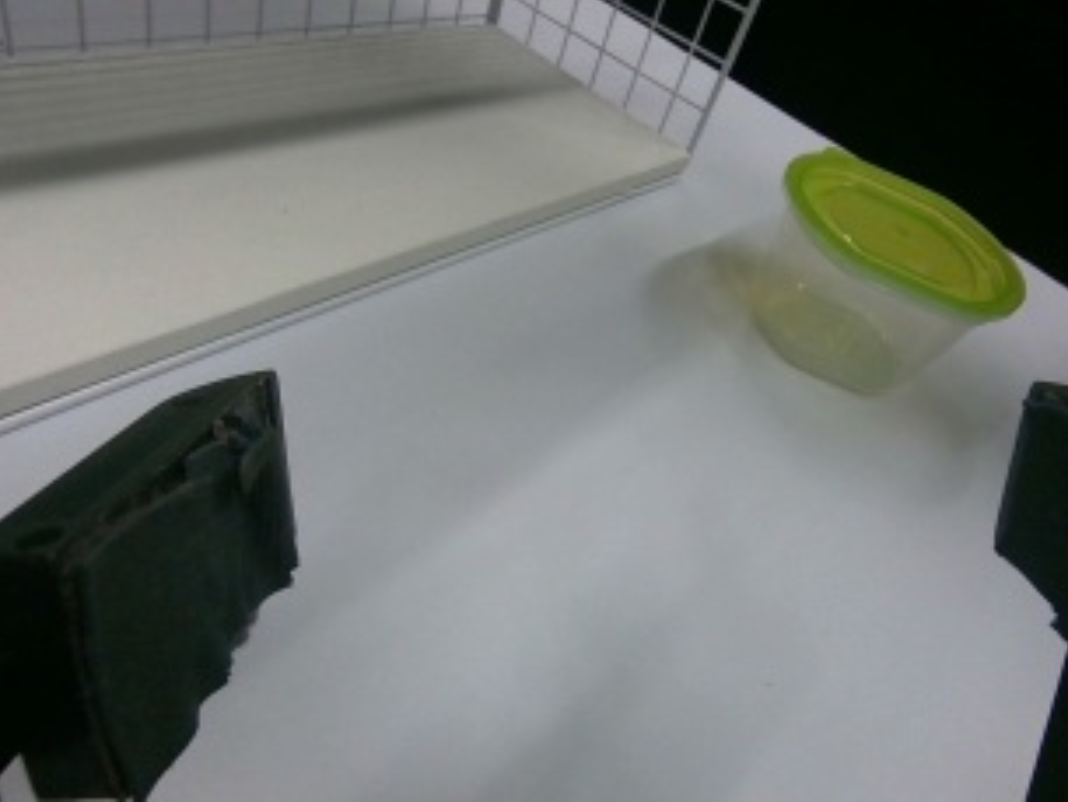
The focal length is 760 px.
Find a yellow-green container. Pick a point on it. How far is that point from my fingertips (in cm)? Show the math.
Where the fingertips would meet: pixel (639, 432), depth ≈ 11.4 cm
Yellow-green container: pixel (891, 274), depth ≈ 26.9 cm
Forward = object depth - fingertip depth = 26.9 - 11.4 = 15.5 cm
Right of the fingertips ≈ 10.3 cm
Down from the fingertips ≈ -4.6 cm
Total distance = sqrt(forward^2 + right^2 + down^2) = sqrt(15.5^2 + 10.3^2 + (-4.6)^2) = 19.2 cm
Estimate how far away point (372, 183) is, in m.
0.292
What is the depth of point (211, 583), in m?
0.074
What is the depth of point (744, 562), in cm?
23.3
